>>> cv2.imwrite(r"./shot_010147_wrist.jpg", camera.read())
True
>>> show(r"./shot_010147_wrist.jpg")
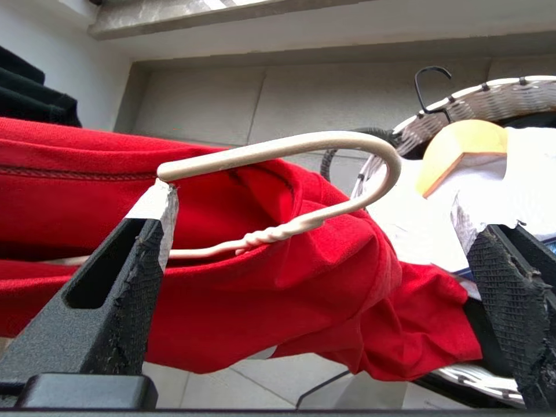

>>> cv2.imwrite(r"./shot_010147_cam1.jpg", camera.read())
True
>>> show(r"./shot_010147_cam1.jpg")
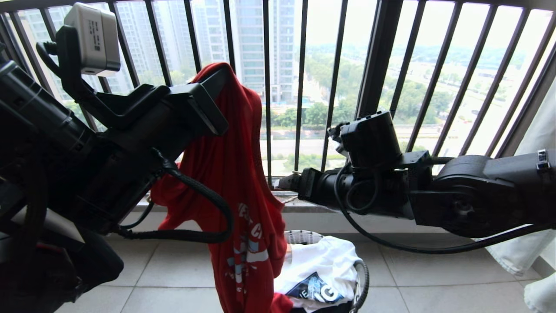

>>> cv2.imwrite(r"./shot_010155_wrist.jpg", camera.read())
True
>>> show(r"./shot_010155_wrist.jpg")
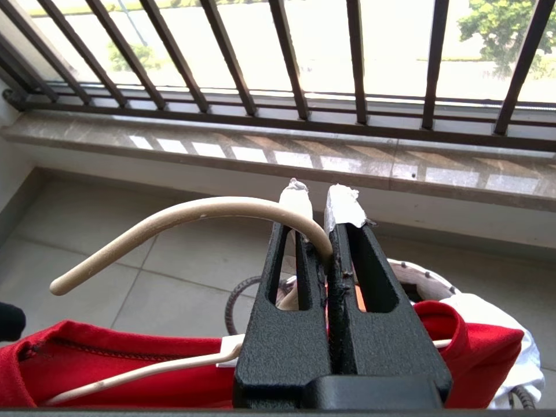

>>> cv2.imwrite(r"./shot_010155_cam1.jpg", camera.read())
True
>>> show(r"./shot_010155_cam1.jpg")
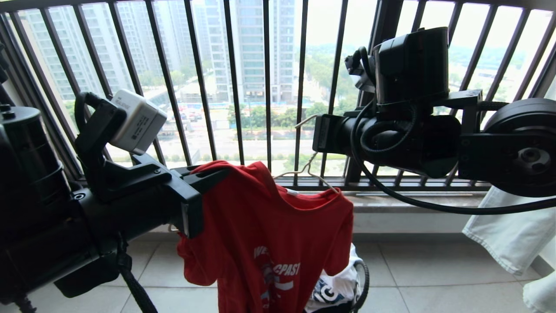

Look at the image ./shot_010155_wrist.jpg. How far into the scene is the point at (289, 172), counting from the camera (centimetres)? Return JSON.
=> {"answer_cm": 90.2}
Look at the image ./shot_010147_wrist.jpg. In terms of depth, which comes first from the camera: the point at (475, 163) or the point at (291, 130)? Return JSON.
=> {"answer": "point at (475, 163)"}
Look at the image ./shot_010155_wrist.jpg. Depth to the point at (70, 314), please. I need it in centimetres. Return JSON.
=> {"answer_cm": 119.5}
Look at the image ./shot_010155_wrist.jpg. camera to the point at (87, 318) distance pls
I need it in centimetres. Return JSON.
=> {"answer_cm": 117.1}
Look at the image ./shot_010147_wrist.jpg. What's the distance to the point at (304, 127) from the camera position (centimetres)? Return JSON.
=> {"answer_cm": 106.5}
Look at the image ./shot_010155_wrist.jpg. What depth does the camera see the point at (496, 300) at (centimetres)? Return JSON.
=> {"answer_cm": 87.7}
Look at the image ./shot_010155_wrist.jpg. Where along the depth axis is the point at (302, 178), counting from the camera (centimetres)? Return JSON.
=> {"answer_cm": 89.9}
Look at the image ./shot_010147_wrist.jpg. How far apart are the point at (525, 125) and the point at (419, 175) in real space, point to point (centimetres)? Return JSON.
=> {"answer_cm": 14.5}
